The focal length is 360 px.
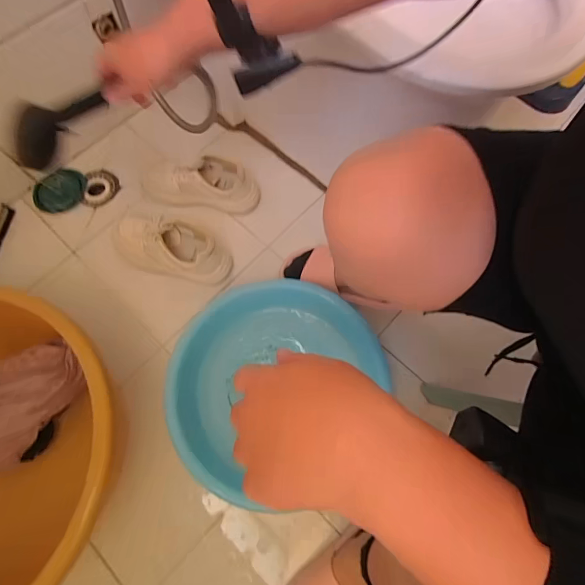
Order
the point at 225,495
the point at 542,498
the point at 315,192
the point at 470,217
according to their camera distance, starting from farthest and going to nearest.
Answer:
the point at 315,192, the point at 225,495, the point at 470,217, the point at 542,498

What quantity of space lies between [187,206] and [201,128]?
228 mm

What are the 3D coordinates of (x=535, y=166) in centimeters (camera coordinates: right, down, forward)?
(18.4, -9.5, 27.2)

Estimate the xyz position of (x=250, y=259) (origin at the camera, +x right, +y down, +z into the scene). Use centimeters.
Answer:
(-8.9, -7.0, 76.8)

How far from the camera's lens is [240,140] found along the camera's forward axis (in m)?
0.85

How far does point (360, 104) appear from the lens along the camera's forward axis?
56.0 cm

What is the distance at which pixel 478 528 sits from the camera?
0.495 feet

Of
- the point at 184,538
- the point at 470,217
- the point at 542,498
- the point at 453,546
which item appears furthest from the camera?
the point at 184,538

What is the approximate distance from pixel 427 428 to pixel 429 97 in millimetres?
470

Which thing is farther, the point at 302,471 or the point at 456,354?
the point at 456,354

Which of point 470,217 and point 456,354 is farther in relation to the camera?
point 456,354

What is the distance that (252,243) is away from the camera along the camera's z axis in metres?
0.78

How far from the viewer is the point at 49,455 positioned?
1.967ft

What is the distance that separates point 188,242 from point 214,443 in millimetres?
399

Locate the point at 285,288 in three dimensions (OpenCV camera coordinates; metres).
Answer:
(-0.013, -0.007, 0.631)

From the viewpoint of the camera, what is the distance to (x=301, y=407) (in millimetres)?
199

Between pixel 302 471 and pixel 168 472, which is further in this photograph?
pixel 168 472

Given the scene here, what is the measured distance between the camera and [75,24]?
674 millimetres

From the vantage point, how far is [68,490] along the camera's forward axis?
0.55 m

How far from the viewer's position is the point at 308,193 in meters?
0.81

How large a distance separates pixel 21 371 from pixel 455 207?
665mm

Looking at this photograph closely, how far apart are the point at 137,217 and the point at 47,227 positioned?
216 millimetres

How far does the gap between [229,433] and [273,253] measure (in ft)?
1.21
